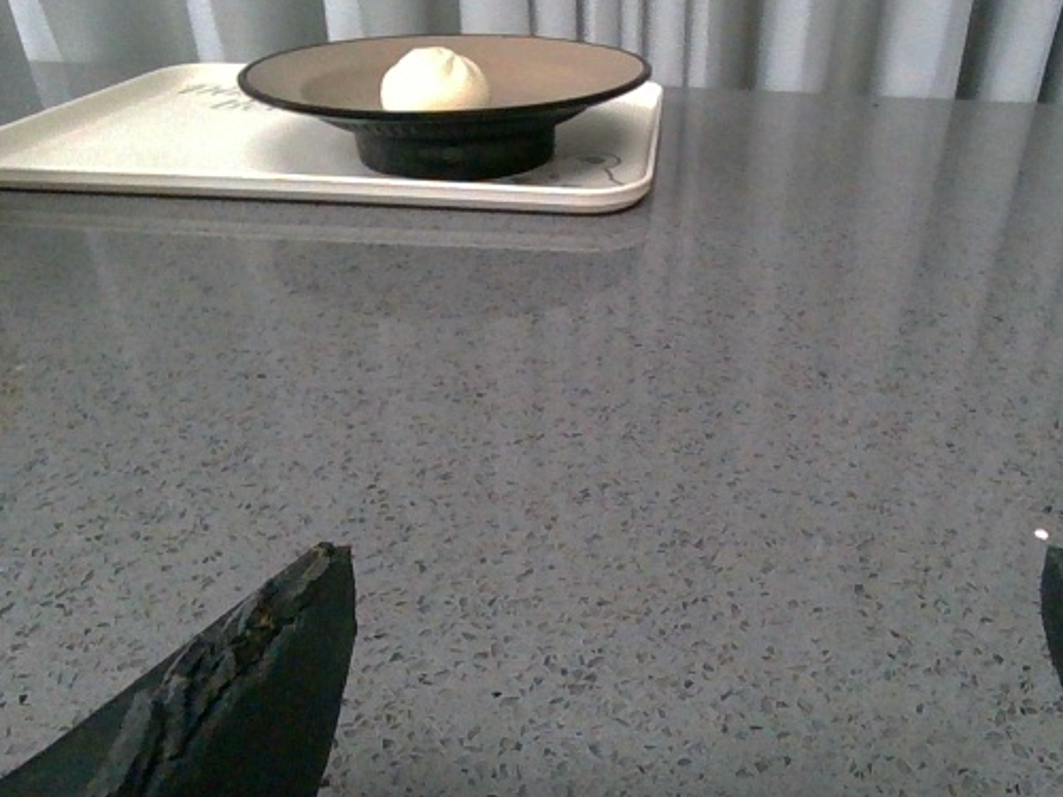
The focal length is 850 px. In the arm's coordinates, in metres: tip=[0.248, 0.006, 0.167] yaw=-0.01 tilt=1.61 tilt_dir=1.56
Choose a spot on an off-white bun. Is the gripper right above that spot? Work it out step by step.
Off-white bun: pixel (434, 79)
Spot straight below the gripper: below the picture
Offset right in the picture ≈ -0.100 m
Offset up in the picture ≈ 0.377 m
Picture right, in the arm's axes = (cos(yaw), sin(yaw)) = (cos(-0.01), sin(-0.01)) = (1.000, -0.010)
Picture up, in the arm's axes = (-sin(yaw), cos(yaw)) = (0.010, 1.000)
Move = offset right × picture right + offset up × picture up = -0.100 × (1.000, -0.010) + 0.377 × (0.010, 1.000) = (-0.096, 0.378) m
Goal = tip + move = (0.248, 0.006) + (-0.096, 0.378) = (0.152, 0.384) m
Length of the move = √((-0.096)² + 0.378²) = 0.390 m
Lined up (within 0.02 m)? 0.390 ≥ 0.02, so no
